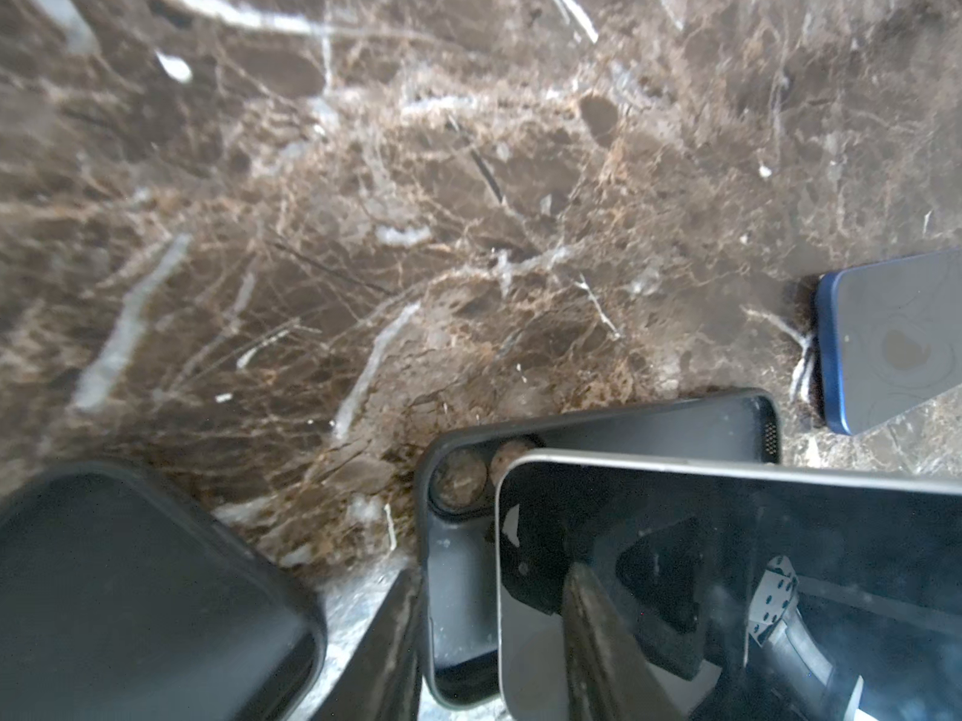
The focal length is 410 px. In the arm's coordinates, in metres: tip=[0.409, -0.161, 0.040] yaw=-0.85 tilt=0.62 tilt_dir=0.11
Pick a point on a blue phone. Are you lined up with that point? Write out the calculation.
Blue phone: pixel (899, 346)
Spot straight below the gripper: (454, 545)
Gap right in the picture ≈ 0.225 m
Gap up in the picture ≈ 0.058 m
Picture right, in the arm's axes = (cos(yaw), sin(yaw)) = (cos(-0.85), sin(-0.85)) = (0.660, -0.751)
Picture up, in the arm's axes = (-sin(yaw), cos(yaw)) = (0.751, 0.660)
Move = gap right · picture right + gap up · picture up = 0.225 · (0.660, -0.751) + 0.058 · (0.751, 0.660) = (0.192, -0.131) m
New position = tip + move = (0.409, -0.161) + (0.192, -0.131) = (0.601, -0.292) m
Length of the move = √(0.192² + (-0.131)²) = 0.232 m
Lined up (within 0.02 m)? 0.232 ≥ 0.02, so no
